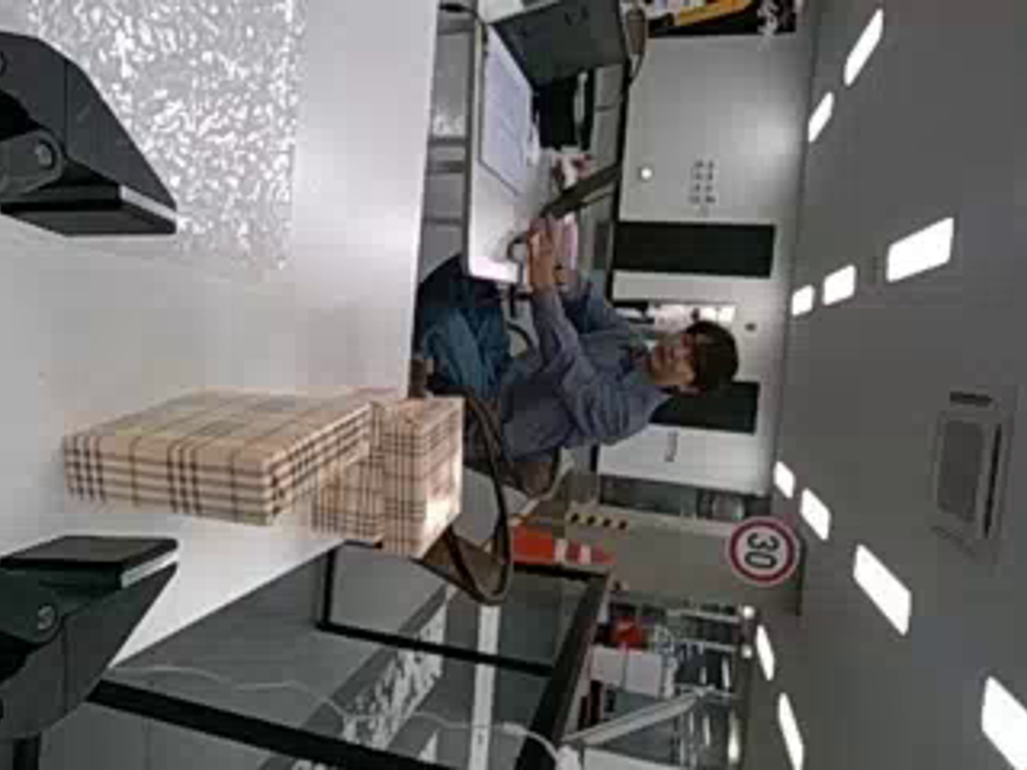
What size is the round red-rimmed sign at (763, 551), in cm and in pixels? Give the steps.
Real span ≈ 46.0 cm
Endpoints: (763, 518), (763, 585)
Apparent span = 585 - 518 = 67 px
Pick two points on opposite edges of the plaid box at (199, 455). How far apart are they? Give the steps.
Real span ≈ 13.3 cm
Endpoints: (65, 452), (360, 460)
Apparent span = √((360 - 65)² + (460 - 452)²) = 295 px
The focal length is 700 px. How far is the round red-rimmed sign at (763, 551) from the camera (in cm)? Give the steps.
Distance from the camera = focal length × real span / apparent span = 700 × 46.0 / 67 = 480.6 cm
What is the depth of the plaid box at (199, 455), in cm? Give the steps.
Distance from the camera = focal length × real span / apparent span = 700 × 13.3 / 295 = 31.6 cm
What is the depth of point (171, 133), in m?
0.312
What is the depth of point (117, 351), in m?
0.338
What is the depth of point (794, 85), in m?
9.616
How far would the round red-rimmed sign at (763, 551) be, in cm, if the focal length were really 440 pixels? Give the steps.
Distance from the camera = focal length × real span / apparent span = 440 × 46.0 / 67 = 302.1 cm
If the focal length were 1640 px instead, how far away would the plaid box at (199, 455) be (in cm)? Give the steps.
Distance from the camera = focal length × real span / apparent span = 1640 × 13.3 / 295 = 73.9 cm
